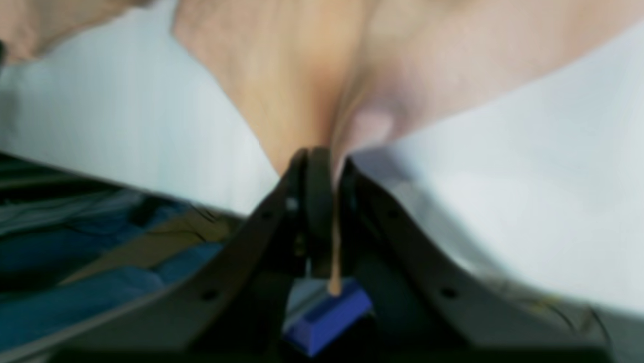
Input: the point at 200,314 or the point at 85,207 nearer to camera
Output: The point at 200,314
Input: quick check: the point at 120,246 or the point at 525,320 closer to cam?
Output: The point at 525,320
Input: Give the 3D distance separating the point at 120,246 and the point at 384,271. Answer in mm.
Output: About 1158 millimeters
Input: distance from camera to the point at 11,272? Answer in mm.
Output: About 819 millimeters
